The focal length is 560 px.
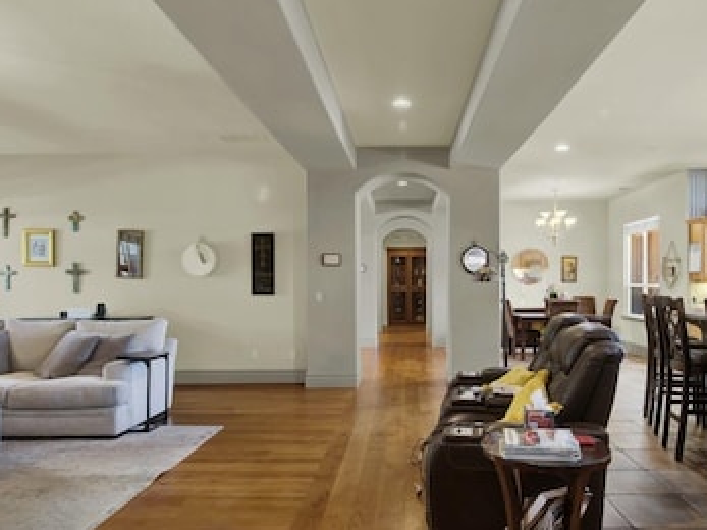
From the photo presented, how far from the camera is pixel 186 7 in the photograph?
2.84 metres

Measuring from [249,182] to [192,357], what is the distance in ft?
7.57

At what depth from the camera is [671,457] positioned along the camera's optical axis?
3.82 meters

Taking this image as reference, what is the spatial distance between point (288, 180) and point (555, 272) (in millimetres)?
6088

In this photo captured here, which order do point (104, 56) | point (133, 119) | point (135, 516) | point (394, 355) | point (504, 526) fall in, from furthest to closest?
point (394, 355) > point (133, 119) > point (104, 56) > point (135, 516) > point (504, 526)

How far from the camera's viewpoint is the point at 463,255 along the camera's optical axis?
6.51 metres

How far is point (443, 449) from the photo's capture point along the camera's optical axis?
2.59 m

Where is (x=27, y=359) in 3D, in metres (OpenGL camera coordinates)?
(-2.96, -0.89, -5.50)

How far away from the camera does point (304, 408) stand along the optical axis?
567 centimetres

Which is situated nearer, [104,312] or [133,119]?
[133,119]

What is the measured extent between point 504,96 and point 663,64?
1.24m

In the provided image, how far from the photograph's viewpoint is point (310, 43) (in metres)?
3.70

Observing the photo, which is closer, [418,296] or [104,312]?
[104,312]

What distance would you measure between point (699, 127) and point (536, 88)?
301 cm

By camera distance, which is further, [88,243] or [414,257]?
[414,257]

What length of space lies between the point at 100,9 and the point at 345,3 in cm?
146

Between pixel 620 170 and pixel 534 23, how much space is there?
5822 mm

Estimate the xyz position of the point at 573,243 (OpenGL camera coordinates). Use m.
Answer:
(4.37, 0.41, -10.73)

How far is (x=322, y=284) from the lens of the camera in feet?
22.3

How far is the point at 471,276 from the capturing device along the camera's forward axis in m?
6.49

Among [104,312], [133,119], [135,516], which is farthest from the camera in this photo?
[104,312]

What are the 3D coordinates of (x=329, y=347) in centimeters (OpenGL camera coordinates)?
(-26, -100, -678)

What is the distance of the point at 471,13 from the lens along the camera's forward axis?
3411 millimetres
